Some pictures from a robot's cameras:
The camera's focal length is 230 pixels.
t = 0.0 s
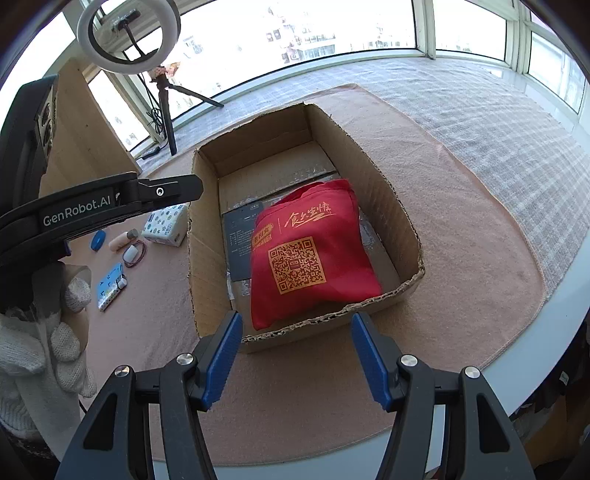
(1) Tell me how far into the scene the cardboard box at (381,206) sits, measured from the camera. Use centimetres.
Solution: 18.7 cm
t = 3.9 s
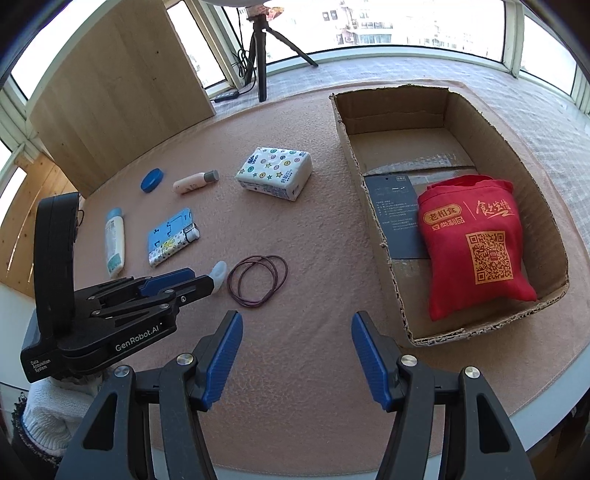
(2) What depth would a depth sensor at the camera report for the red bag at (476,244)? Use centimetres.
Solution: 12.1 cm
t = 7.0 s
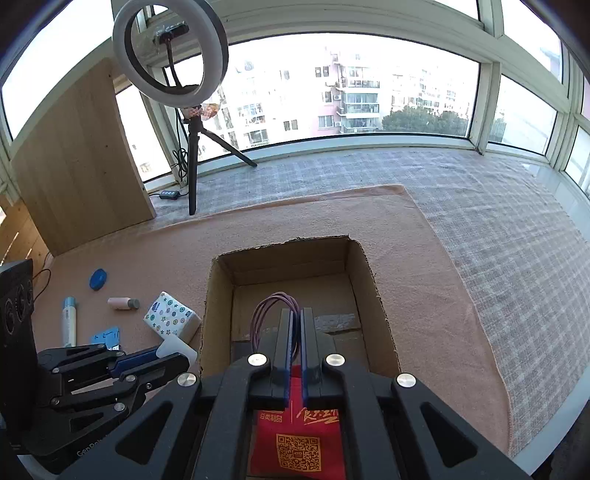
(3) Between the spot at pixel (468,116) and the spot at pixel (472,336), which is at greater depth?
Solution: the spot at pixel (468,116)
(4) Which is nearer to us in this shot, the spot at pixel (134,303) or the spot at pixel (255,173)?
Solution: the spot at pixel (134,303)
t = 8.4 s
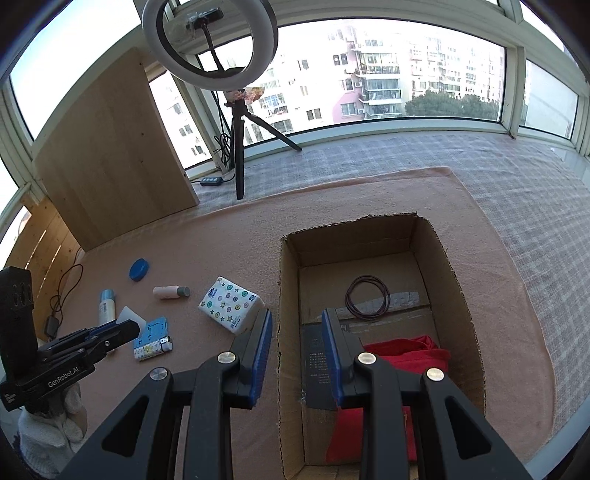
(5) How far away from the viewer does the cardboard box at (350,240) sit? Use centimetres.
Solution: 26.8 cm
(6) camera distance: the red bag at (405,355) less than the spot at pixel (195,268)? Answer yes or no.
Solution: yes
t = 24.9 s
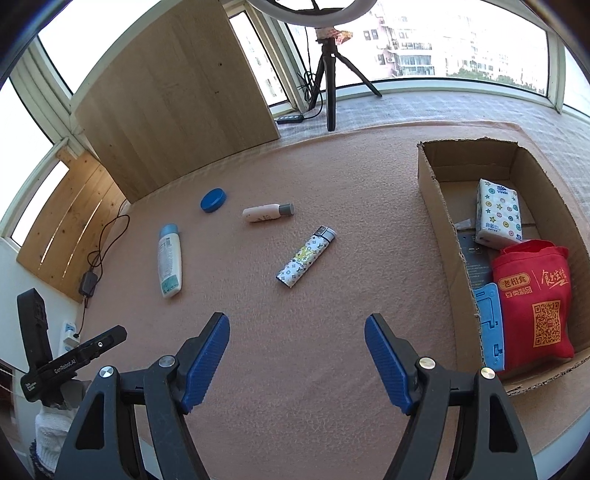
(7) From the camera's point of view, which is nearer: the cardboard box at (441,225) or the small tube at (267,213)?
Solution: the cardboard box
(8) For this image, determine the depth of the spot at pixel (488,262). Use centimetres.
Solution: 17.4 cm
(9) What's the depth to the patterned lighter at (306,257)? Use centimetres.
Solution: 25.1 cm
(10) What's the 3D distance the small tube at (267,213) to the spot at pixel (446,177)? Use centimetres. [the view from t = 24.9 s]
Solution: 24.6 cm
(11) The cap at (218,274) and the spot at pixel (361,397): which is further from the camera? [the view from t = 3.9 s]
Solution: the cap at (218,274)
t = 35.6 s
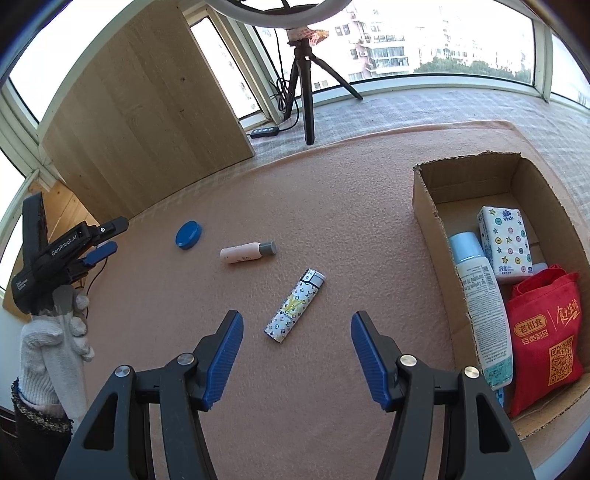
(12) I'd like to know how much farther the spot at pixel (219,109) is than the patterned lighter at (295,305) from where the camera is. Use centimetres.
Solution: 10.4 cm
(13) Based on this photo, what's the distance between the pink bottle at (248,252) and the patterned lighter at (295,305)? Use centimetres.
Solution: 9.1 cm
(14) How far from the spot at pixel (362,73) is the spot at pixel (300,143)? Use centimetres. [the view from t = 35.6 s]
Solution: 26.8 cm
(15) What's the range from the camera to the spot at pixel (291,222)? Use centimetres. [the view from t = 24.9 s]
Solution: 29.9 cm
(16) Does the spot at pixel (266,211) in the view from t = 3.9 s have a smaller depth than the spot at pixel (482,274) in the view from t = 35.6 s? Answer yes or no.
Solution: no
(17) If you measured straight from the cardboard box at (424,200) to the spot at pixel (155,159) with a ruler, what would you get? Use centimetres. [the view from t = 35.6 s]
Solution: 49.4 cm
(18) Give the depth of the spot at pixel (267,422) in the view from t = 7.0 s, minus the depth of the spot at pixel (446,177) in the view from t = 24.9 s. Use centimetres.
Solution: -7.5 cm
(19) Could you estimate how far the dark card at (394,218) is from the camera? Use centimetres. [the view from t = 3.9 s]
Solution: 19.6 cm
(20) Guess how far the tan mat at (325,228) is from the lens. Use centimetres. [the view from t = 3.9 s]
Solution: 21.8 cm
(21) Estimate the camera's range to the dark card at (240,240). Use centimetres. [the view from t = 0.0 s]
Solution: 24.6 cm
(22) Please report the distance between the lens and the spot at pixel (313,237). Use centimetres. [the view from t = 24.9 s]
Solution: 26.1 cm
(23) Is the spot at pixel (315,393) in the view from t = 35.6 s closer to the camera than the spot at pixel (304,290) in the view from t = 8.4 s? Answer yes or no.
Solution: yes
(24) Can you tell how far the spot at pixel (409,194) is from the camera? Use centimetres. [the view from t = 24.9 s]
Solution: 25.8 cm
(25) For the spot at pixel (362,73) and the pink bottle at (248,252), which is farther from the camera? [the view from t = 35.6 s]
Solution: the spot at pixel (362,73)
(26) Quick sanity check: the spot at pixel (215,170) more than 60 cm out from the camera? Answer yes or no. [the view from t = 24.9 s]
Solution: no
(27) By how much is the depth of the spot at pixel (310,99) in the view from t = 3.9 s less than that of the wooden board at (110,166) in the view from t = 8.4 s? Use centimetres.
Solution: 4.9 cm
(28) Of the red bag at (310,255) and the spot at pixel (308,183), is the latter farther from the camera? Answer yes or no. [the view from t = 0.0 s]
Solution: yes
